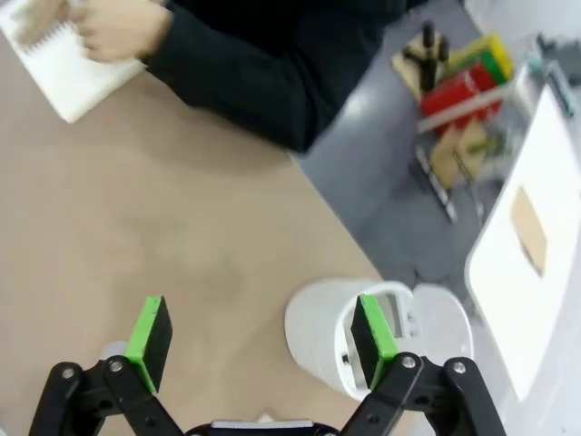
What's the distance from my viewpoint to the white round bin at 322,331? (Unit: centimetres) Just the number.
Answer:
35.1
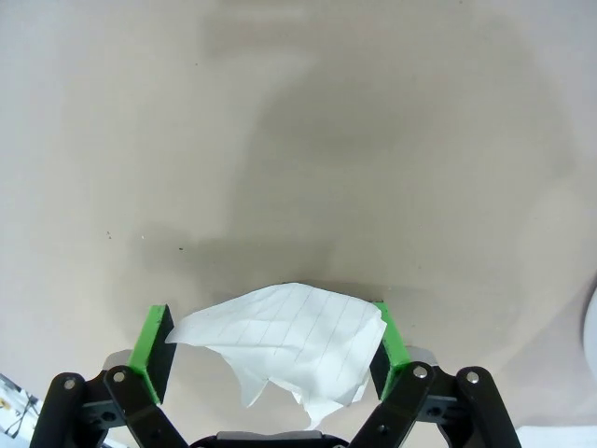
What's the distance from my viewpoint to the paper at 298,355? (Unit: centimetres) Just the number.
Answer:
10.3
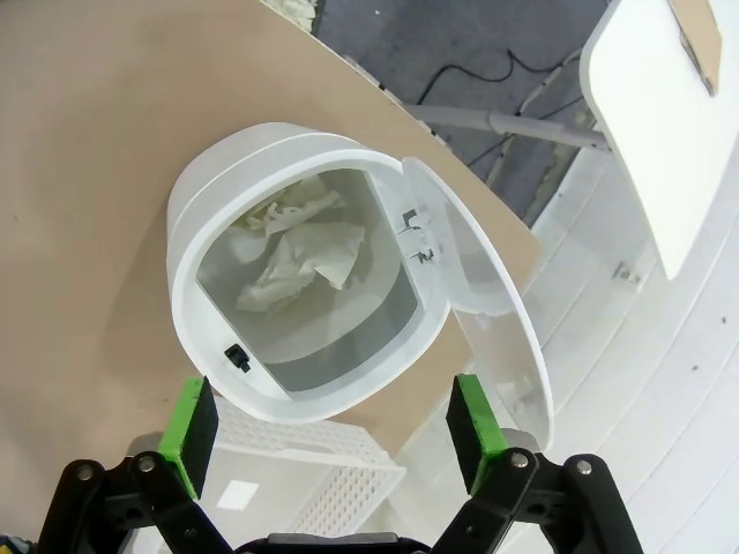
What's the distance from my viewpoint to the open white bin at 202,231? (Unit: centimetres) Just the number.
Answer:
14.8
